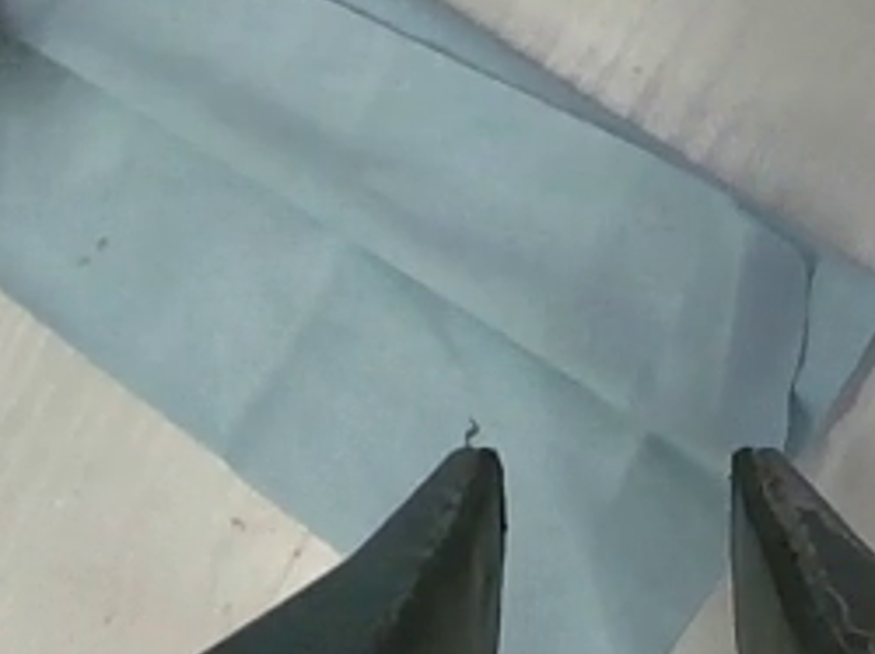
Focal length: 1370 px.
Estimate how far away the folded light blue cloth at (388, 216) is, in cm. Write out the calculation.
Physical span ≈ 7.0 cm
Opposite edges: (231, 464), (499, 42)
Apparent span = √((499 - 231)² + (464 - 42)²) = 500 px
Depth = focal length · physical span / apparent span = 1370 · 7.0 / 500 = 19.2 cm
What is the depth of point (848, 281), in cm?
16.9
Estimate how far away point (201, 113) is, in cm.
19.3
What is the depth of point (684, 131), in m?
0.176
